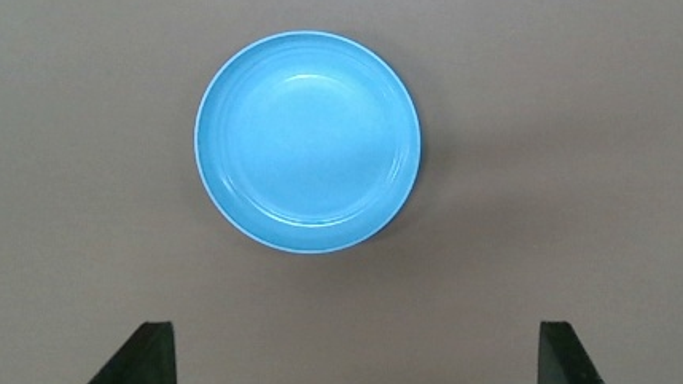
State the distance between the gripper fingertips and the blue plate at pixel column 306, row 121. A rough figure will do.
40cm
